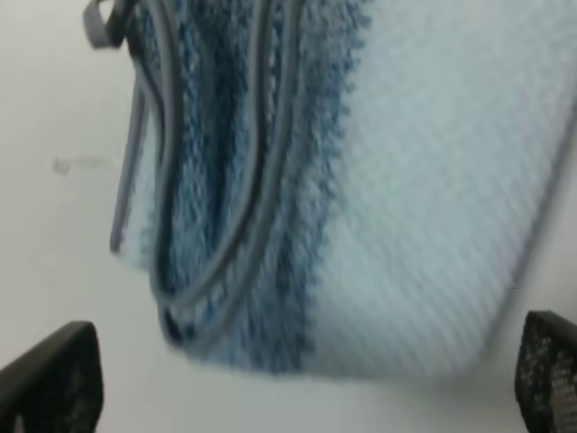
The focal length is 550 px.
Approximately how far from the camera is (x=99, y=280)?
29.0 centimetres

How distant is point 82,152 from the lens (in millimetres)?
273

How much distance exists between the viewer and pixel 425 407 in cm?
30.1

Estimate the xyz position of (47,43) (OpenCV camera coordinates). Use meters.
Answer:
(-0.114, -0.082, 0.260)

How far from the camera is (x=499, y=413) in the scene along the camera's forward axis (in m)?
0.300

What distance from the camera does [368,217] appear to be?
0.206 metres

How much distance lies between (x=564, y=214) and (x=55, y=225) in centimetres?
25.5

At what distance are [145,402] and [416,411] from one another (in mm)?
150

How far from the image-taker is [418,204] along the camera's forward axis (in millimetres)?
207

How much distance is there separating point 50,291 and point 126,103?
0.110 meters

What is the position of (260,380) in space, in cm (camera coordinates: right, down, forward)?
(-1.7, 8.9, 30.2)

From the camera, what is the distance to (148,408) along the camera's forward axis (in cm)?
30.8

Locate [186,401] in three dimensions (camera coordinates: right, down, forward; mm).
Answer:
(-58, 102, 306)

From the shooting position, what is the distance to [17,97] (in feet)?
0.875

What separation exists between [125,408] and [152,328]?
5.1cm

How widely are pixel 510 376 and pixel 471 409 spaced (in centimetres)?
2.8

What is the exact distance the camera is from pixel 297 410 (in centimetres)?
30.5
